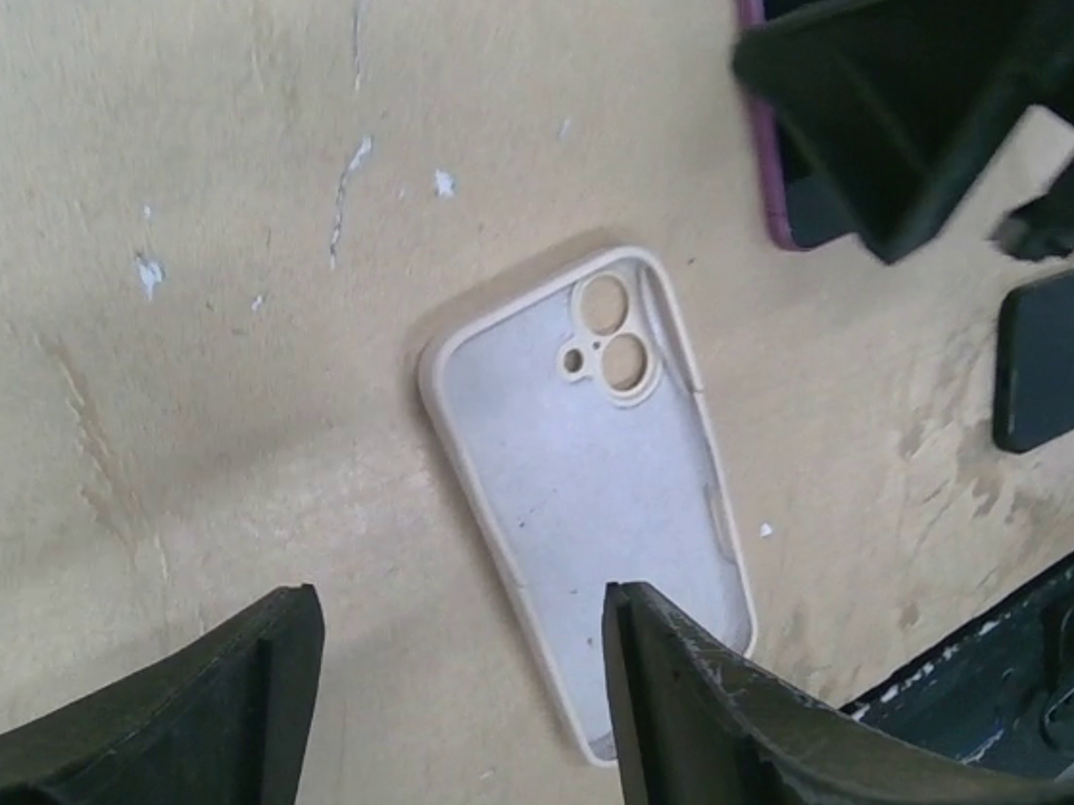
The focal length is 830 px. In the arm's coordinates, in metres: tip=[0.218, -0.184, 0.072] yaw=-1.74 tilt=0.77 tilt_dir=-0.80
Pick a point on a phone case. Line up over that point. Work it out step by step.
Phone case: at (577, 439)
Going straight down, the gripper lands at: (341, 508)
Error right in the picture ≈ 0.068 m
Error up in the picture ≈ 0.011 m
Picture right, in the arm's axes = (cos(yaw), sin(yaw)) = (cos(-1.74), sin(-1.74)) = (-0.168, -0.986)
Picture up, in the arm's axes = (-sin(yaw), cos(yaw)) = (0.986, -0.168)
Move = error right × picture right + error up × picture up = 0.068 × (-0.168, -0.986) + 0.011 × (0.986, -0.168) = (-0.001, -0.069) m
Goal = tip + move = (0.218, -0.184) + (-0.001, -0.069) = (0.217, -0.253) m
Distance to move = √((-0.001)² + (-0.069)²) = 0.069 m
Lined up before the move (within 0.02 m)? 0.069 ≥ 0.02, so no
